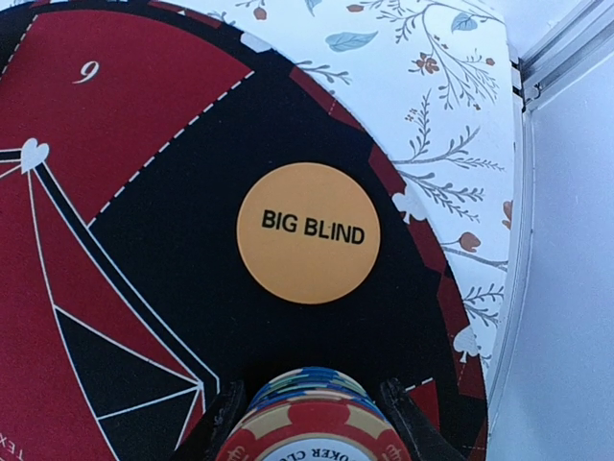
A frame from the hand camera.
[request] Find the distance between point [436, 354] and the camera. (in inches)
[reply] 4
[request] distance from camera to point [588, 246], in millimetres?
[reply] 146
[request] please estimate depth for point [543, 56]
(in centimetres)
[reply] 18
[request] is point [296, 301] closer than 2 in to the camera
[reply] No
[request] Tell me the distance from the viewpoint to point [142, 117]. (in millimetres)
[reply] 109
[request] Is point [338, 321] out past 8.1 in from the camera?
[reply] No
